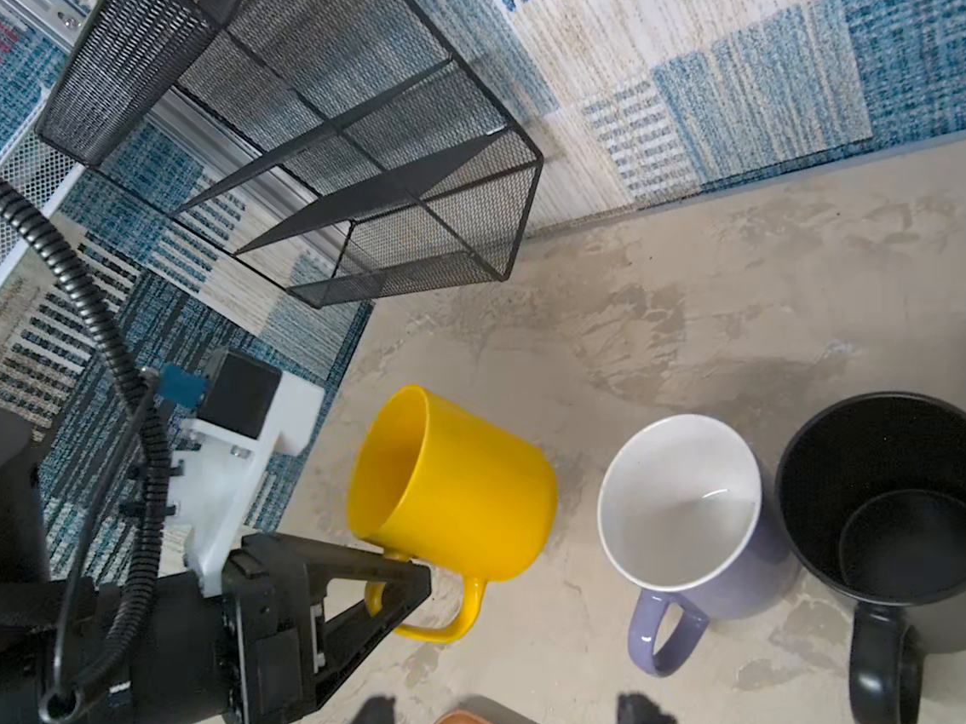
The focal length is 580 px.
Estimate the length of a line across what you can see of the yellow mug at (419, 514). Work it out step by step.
Physical size: about 11.0 cm
Edge pixels: (351, 479), (526, 571)
Apparent size = sqrt((526 - 351)^2 + (571 - 479)^2) = 198 px
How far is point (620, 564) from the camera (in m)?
0.293
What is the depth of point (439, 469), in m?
0.275
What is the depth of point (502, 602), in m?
0.438
